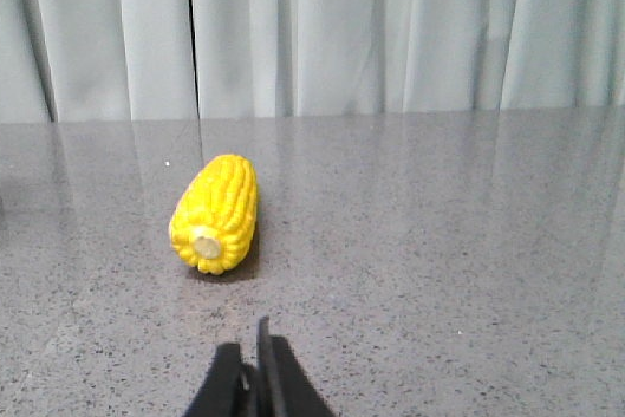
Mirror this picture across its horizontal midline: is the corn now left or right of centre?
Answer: left
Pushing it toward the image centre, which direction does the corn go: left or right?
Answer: right
